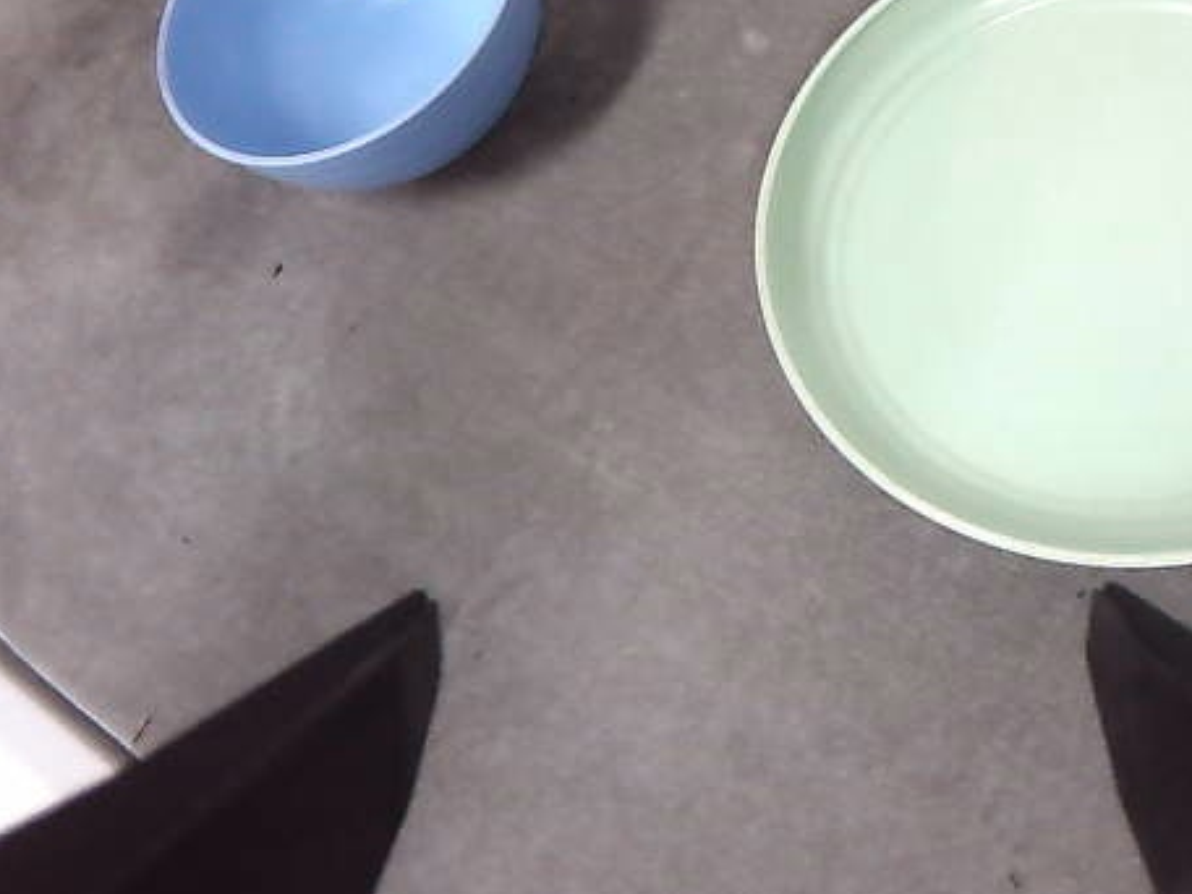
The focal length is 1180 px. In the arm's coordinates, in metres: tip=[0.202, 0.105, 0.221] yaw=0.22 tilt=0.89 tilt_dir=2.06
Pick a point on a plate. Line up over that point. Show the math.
Plate: pixel (1151, 231)
Going straight down, the gripper lands at: (1012, 815)
Error right in the image ≈ 0.055 m
Error up in the image ≈ 0.153 m
Image right, in the arm's axes = (cos(yaw), sin(yaw)) = (cos(0.22), sin(0.22)) = (0.976, 0.218)
Image up, in the arm's axes = (-sin(yaw), cos(yaw)) = (-0.218, 0.976)
Move = error right * image right + error up * image up = 0.055 * (0.976, 0.218) + 0.153 * (-0.218, 0.976) = (0.020, 0.161) m
Goal = tip + move = (0.202, 0.105) + (0.020, 0.161) = (0.222, 0.266) m
Distance to move = sqrt(0.020^2 + 0.161^2) = 0.162 m
Lined up before the move (within 0.02 m)? 0.162 >= 0.02, so no
